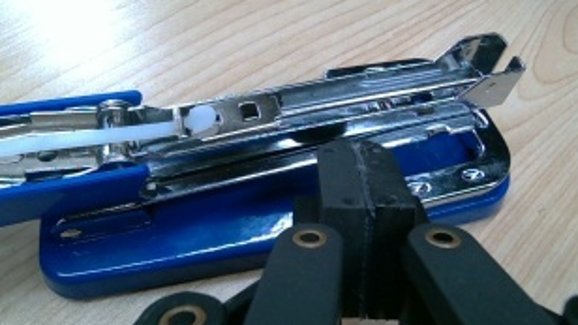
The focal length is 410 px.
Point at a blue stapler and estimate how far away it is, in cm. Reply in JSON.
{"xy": [158, 188], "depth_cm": 10.0}
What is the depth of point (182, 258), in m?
0.101
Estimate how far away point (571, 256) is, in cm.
12.4
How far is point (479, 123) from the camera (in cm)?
12.5
